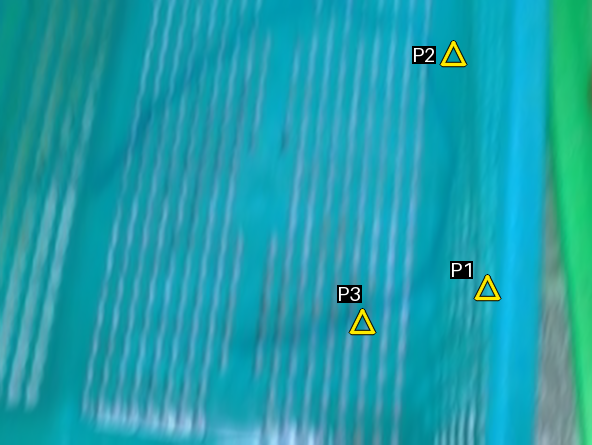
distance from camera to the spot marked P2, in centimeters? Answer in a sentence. The spot marked P2 sits 39.9 cm from the camera.
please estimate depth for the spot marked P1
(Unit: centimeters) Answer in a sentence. The distance from the camera to the spot marked P1 is 29.0 cm.
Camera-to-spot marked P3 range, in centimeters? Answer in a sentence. The camera is separated from the spot marked P3 by 37.5 cm.
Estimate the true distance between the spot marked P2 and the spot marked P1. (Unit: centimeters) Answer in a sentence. A straight line from the spot marked P2 to the spot marked P1 would be 16.0 cm long.
